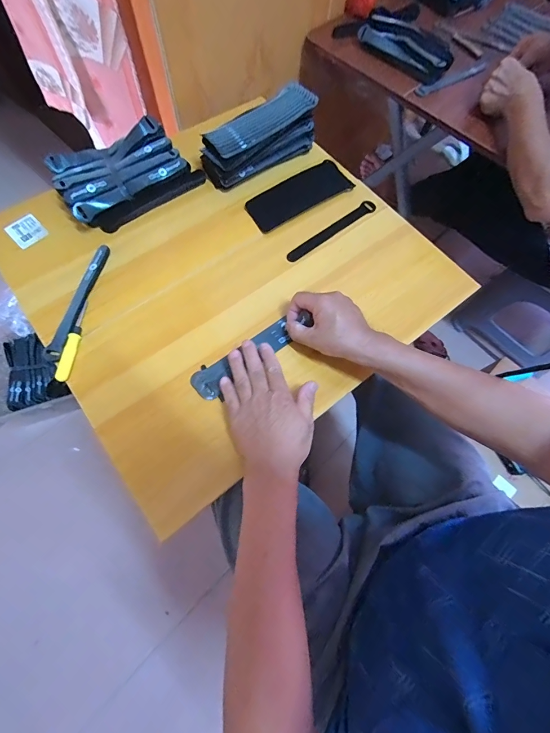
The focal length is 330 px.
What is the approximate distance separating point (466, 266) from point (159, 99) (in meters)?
0.844

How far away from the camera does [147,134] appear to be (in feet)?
1.802

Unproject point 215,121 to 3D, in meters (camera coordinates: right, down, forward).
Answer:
(-0.117, -0.484, 0.653)

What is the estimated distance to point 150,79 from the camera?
24.76 inches

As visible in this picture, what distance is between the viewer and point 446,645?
10.05 inches

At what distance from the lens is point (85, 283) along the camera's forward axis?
0.504 m

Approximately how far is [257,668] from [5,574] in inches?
36.22

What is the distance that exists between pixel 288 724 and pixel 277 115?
768 mm

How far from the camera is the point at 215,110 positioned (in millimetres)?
691

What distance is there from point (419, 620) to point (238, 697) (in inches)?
6.56

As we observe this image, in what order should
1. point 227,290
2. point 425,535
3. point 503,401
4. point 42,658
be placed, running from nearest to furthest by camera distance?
point 503,401, point 425,535, point 227,290, point 42,658

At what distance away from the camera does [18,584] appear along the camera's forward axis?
2.729 feet

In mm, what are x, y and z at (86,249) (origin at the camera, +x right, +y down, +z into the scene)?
(-306, -190, 537)

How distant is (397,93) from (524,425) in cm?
71.0

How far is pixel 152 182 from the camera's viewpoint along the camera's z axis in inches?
21.62

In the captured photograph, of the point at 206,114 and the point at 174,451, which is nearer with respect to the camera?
the point at 174,451

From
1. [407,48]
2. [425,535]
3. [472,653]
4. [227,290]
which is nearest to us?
[472,653]

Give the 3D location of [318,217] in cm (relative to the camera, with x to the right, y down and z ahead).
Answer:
(7.8, -26.5, 58.8)

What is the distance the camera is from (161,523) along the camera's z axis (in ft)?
1.275

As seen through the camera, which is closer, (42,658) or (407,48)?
(407,48)

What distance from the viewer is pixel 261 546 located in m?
0.328

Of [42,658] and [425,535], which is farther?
[42,658]

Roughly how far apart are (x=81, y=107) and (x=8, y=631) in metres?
1.172
